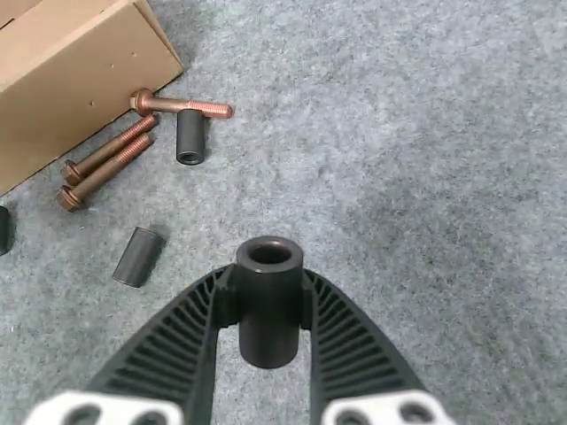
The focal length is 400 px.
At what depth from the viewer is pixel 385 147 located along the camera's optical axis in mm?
236

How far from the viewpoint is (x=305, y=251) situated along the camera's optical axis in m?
0.23

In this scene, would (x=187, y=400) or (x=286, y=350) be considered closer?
(x=187, y=400)

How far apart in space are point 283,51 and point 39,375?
269 millimetres

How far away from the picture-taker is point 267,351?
0.419 feet

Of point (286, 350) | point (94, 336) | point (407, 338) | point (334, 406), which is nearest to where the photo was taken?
point (334, 406)

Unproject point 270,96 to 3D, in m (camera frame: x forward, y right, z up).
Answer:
(0.271, -0.014, 0.079)

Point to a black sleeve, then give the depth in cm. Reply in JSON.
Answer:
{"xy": [268, 310], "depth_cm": 12.0}

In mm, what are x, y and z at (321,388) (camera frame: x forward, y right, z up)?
(84, 6, -37)

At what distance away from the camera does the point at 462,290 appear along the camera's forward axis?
0.20 metres

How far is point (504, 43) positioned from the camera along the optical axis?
236 mm

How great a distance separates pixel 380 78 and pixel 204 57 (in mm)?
134

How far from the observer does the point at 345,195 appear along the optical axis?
23.4cm

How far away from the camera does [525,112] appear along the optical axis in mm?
220

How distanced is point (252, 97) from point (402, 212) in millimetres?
130

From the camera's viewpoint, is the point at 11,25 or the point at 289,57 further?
the point at 11,25

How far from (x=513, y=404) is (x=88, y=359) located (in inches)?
9.32

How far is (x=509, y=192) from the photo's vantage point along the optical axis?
0.21 m
